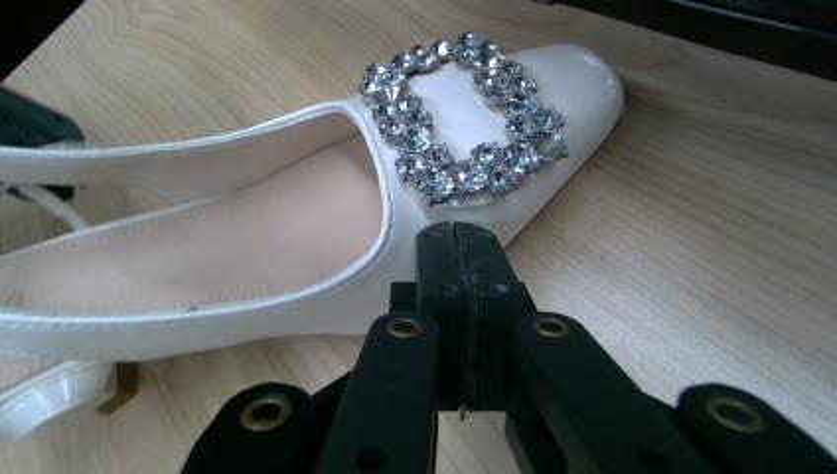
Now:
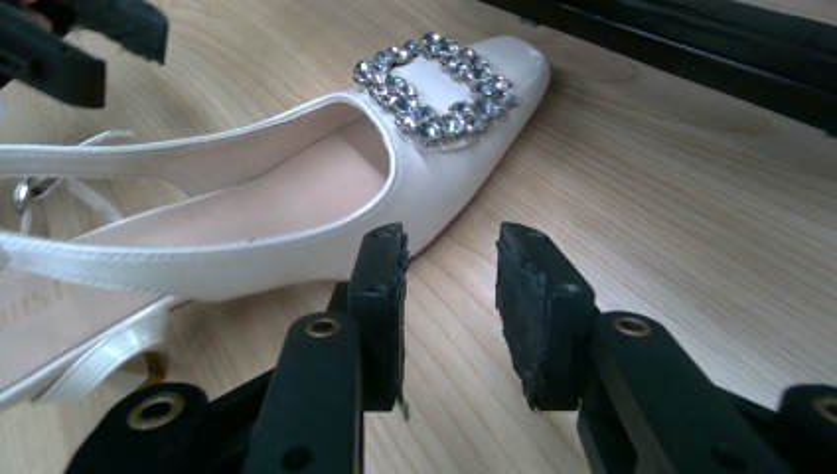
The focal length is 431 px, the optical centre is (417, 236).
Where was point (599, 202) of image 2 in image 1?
[649, 221]
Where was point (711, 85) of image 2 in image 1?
[784, 64]
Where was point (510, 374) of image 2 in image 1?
hidden
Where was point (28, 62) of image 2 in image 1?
out of view
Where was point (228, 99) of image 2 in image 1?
[202, 113]
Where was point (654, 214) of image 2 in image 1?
[723, 234]
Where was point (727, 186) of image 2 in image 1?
[820, 194]
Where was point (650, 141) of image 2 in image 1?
[708, 139]
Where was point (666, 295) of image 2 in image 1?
[751, 343]
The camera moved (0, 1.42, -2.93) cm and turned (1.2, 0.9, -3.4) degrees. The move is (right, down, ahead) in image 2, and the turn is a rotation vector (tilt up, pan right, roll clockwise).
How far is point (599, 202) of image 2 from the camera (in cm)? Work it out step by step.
Same point in image 1: (649, 221)
Lens distortion: small
Corrected for the turn = (649, 221) rotated by (-1.2, -0.9, 3.4) degrees = (641, 244)
Shift in x = 641 - 599 = 42 px
Pixels from centre = 641 - 417 = 224 px
Depth = (focal length × move right - pixels from centre × move ahead) / shift = (431 × 0 - 224 × (-2.93)) / 42 = (0 - (-656.32)) / 42 = 656.32 / 42 = 15.6 cm
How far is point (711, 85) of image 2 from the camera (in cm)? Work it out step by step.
Same point in image 1: (784, 64)
Lens distortion: small
Corrected for the turn = (784, 64) rotated by (-1.2, -0.9, 3.4) degrees = (779, 98)
Shift in x = 779 - 711 = 68 px
Pixels from centre = 779 - 417 = 362 px
Depth = (focal length × move right - pixels from centre × move ahead) / shift = (431 × 0 - 362 × (-2.93)) / 68 = (0 - (-1060.66)) / 68 = 1060.66 / 68 = 15.6 cm
